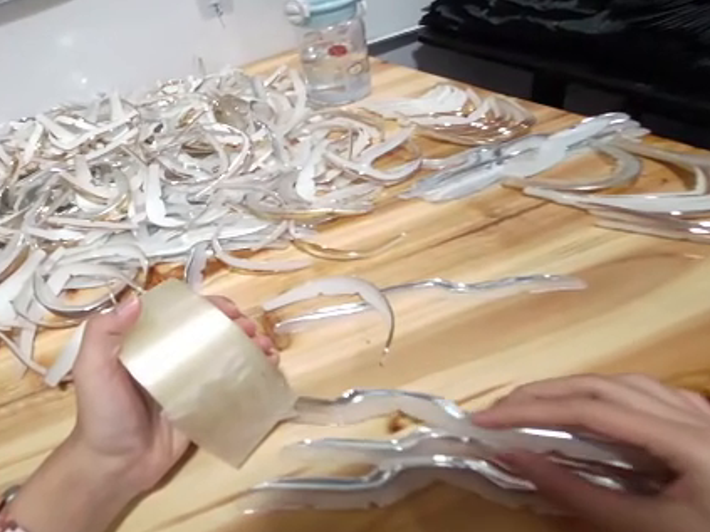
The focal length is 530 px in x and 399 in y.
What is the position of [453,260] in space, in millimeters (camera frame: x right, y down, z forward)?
(64, -9, 446)

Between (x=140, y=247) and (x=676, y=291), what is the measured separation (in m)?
0.358

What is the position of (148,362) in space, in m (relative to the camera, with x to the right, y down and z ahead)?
(-0.101, 0.066, 0.268)

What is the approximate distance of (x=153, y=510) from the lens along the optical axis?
31.8 cm

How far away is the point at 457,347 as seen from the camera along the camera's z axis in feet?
1.261

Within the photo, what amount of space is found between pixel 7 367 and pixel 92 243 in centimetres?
16.2

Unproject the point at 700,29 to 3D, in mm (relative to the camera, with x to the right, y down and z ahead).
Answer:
(290, -283, 550)

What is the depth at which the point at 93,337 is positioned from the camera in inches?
10.22

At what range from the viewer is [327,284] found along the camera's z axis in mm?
420

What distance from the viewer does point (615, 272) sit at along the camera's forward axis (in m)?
0.432

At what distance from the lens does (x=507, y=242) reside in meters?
0.459

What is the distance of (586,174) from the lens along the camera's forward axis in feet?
1.652

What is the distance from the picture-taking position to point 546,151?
528 millimetres

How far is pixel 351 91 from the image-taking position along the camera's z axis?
2.195ft

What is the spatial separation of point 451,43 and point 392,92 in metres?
0.272

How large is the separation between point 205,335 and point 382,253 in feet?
0.670

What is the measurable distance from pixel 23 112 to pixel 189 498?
2.264 ft
